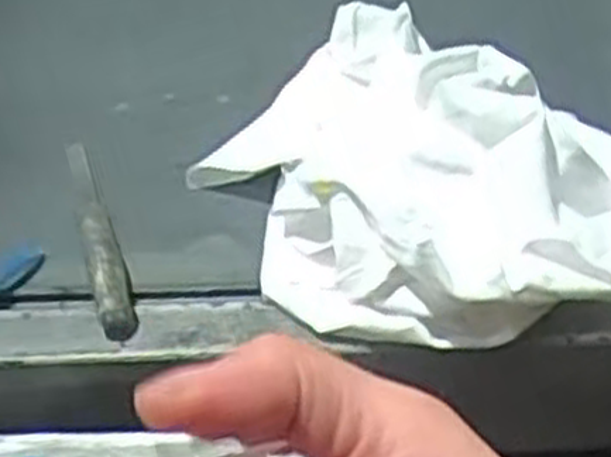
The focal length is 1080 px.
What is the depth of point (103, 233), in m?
0.548
